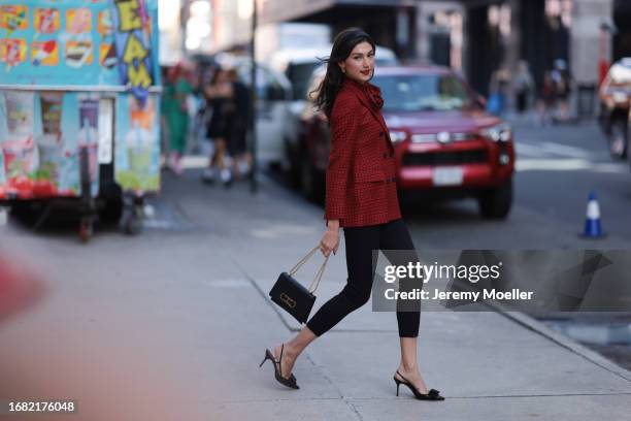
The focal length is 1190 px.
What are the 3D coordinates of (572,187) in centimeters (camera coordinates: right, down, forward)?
(374, -34, 1727)

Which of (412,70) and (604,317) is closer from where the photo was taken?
(604,317)

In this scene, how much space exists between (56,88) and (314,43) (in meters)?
36.0

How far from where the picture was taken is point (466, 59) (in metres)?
47.4

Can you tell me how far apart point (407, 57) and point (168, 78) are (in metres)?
31.9

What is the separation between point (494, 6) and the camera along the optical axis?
147 feet

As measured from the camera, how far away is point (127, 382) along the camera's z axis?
6039mm

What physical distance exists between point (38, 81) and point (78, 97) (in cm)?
40

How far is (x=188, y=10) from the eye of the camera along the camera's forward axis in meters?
26.8

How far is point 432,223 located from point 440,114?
127 cm

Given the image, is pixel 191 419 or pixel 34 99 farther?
pixel 34 99

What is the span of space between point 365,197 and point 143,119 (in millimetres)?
6060

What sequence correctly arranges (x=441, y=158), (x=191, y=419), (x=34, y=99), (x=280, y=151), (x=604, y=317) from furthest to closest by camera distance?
1. (x=280, y=151)
2. (x=441, y=158)
3. (x=34, y=99)
4. (x=604, y=317)
5. (x=191, y=419)

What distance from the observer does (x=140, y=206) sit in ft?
38.0

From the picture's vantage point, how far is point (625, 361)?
7.03 metres

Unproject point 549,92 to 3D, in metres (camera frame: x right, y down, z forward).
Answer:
(6.64, -3.36, 33.75)

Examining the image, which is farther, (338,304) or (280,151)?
(280,151)

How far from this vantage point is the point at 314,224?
12.8 meters

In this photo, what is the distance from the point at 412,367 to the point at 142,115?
6.15 metres

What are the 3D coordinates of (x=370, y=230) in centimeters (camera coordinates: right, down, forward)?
(26, 10, 569)

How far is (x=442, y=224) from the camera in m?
13.7

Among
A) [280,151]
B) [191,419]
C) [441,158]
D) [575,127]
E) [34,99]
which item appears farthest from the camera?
[575,127]

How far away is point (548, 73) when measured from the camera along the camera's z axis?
39031mm
